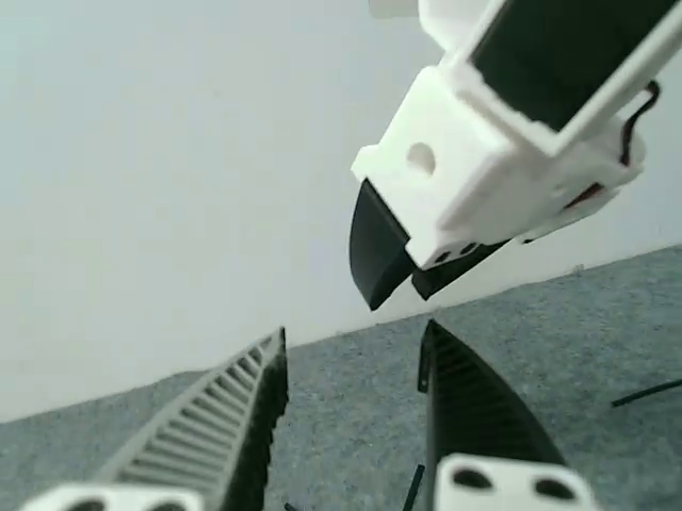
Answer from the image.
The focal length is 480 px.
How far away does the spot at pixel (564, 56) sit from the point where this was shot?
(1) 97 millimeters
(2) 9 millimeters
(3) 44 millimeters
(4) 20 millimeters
(1) 97 millimeters
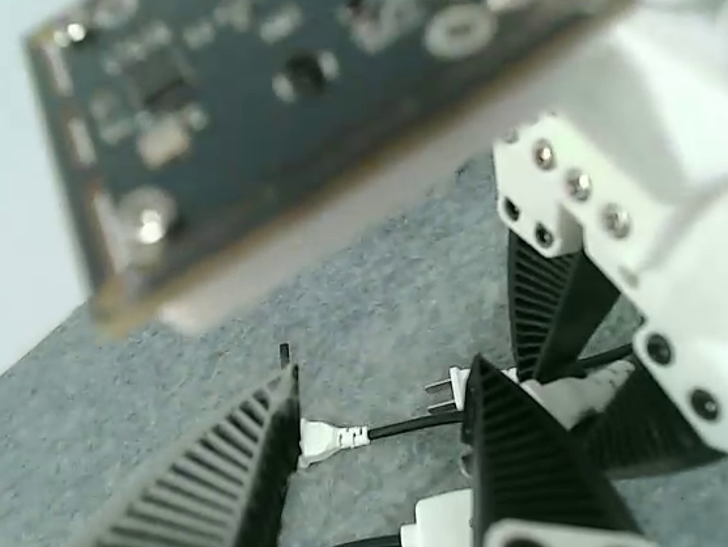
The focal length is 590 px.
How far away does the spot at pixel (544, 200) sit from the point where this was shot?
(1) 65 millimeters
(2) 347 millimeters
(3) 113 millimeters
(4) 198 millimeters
(3) 113 millimeters
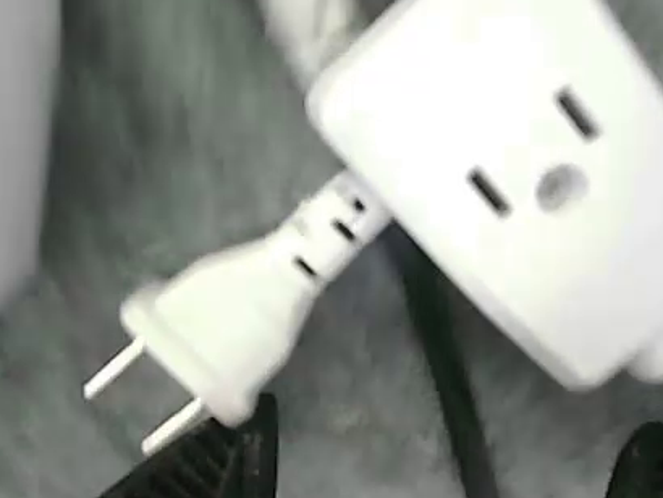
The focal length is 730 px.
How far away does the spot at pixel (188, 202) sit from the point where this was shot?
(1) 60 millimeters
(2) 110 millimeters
(2) 110 millimeters
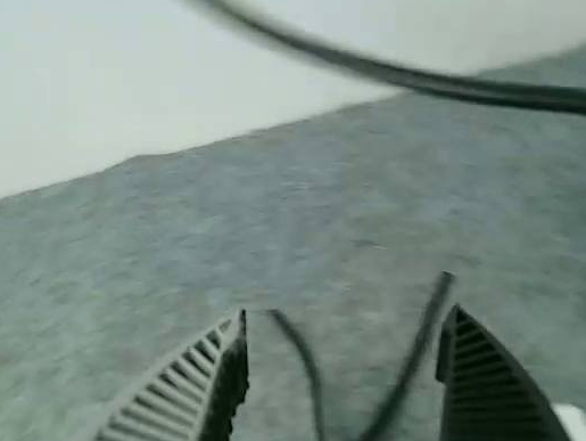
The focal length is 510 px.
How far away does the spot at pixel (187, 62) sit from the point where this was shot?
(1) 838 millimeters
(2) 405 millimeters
(2) 405 millimeters
